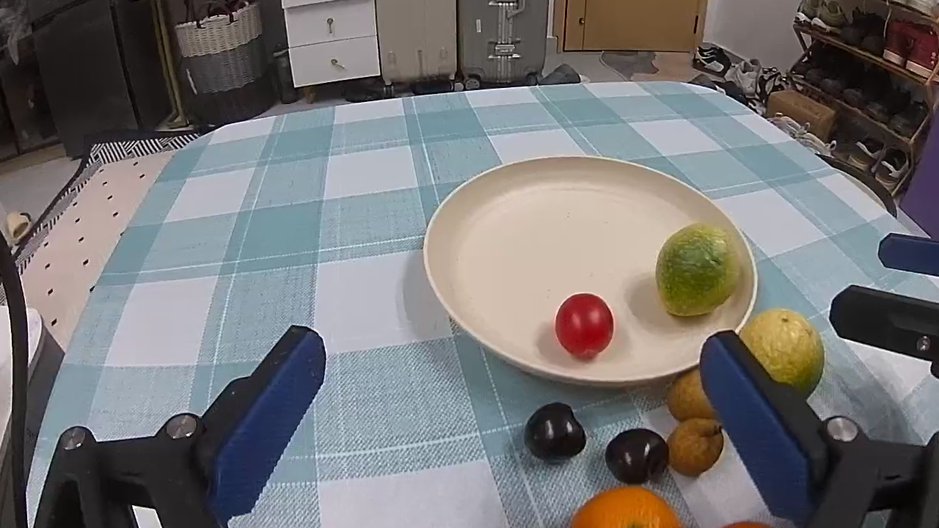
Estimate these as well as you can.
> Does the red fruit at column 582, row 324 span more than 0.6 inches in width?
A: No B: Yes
B
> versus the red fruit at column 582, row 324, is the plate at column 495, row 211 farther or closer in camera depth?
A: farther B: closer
A
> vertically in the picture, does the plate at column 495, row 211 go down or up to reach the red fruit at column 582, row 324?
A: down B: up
A
